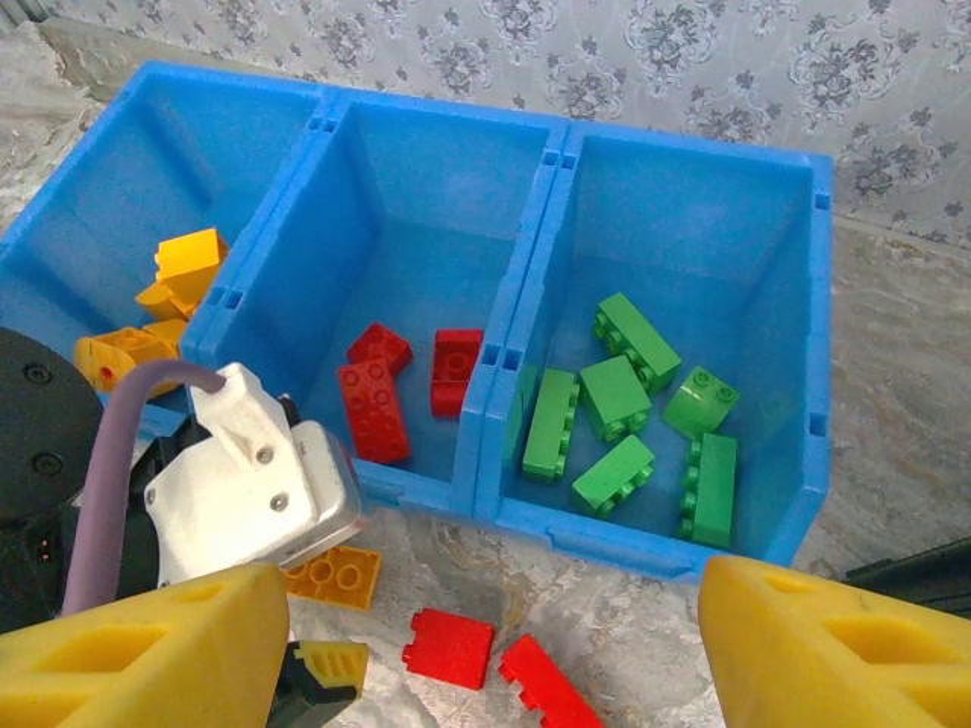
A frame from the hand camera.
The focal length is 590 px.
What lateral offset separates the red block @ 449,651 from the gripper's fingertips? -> left 2.0 cm
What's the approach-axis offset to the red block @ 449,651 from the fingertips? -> 14.1 cm
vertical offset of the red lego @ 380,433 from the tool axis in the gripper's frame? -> down 12.4 cm
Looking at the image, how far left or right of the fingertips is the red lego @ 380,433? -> left 6.7 cm
